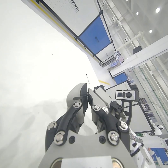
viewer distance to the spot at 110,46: 3.2 m
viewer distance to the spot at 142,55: 2.9 m
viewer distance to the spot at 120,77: 4.1 m
